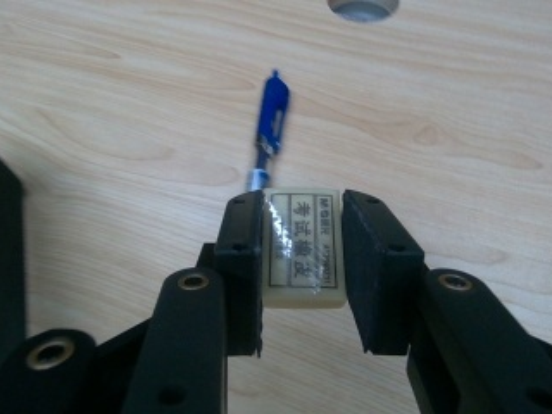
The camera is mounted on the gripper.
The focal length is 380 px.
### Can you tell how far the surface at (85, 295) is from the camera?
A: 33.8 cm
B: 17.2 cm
B

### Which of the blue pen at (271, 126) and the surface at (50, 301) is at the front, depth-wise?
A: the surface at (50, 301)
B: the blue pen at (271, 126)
A

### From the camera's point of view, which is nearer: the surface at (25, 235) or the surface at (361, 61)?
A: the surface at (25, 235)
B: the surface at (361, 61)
A

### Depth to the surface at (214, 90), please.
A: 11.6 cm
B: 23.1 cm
B

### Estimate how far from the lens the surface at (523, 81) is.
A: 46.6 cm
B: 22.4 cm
B

